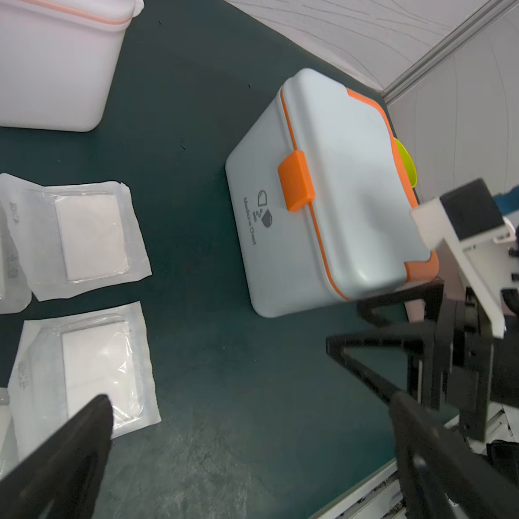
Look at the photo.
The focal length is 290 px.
> how far is the orange clasp @ x=296, y=185 away from the gripper tips
Reply in plain English.
approx 20.8 centimeters
